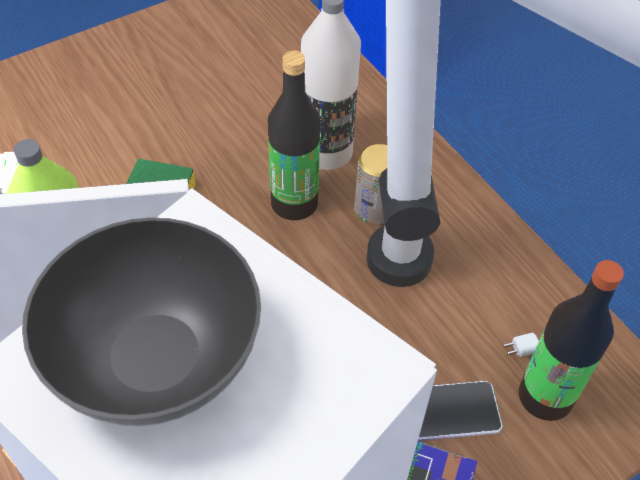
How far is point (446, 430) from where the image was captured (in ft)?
3.743

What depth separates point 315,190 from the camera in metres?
1.327

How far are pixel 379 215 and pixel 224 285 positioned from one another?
708 mm

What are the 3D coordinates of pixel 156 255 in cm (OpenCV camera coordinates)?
(-12.5, 1.2, 65.9)

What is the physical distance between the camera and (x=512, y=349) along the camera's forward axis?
4.023ft

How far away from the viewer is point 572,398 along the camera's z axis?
111.3 centimetres

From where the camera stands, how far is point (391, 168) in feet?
3.672

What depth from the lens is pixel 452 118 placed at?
7.747ft

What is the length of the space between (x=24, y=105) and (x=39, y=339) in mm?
1000

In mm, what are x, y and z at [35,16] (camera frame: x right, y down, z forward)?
(-855, -671, 2581)

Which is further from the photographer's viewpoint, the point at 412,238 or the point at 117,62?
the point at 117,62

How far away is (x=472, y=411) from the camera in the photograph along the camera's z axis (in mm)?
1158

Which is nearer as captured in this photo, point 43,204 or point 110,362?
point 110,362

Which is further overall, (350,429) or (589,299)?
(589,299)

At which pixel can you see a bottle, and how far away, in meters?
(333,81), 1.265 meters

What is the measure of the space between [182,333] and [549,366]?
0.576 m

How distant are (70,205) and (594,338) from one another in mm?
613

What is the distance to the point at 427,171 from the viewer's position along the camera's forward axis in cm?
111.8
